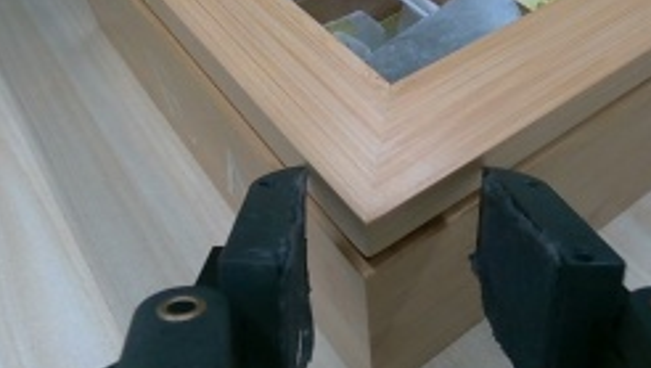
Camera distance of the spot at (109, 221)? I need it in cm. 21
does the spot at (78, 313) exceed 10 centimetres in distance from the camera yes
quick q: the spot at (199, 48) under 18 centimetres from the cam? yes
Estimate the distance between the camera and the spot at (30, 226). I need it in cm. 22
Estimate, in the real 3D scene, the distance from the spot at (607, 170) to the spot at (78, 313). I need it in cm. 17
How far into the scene is the spot at (636, 308), counting from the camera? I need it in cm. 6
How do the spot at (96, 258) and the spot at (607, 170) compare, which is closer to the camera? spot at (607, 170)
